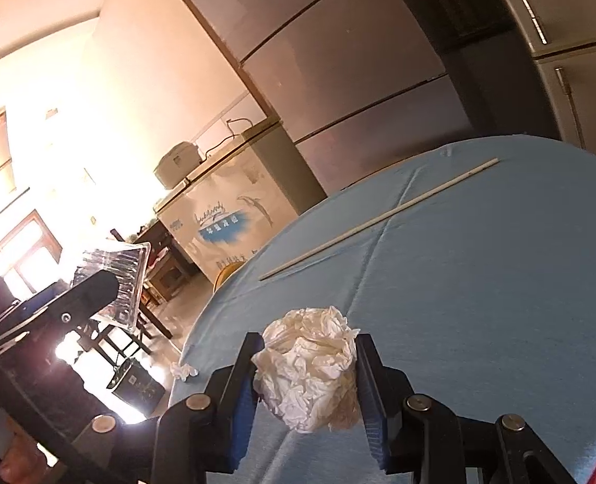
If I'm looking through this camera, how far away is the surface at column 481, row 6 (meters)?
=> I'd say 0.95 m.
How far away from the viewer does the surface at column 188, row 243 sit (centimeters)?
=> Approximately 202 cm.
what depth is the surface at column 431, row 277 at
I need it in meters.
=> Roughly 0.40 m.
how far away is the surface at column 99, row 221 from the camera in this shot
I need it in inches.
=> 166 in, roughly.
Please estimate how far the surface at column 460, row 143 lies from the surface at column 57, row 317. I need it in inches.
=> Just about 33 in.
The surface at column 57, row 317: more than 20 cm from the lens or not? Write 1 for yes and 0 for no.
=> 0
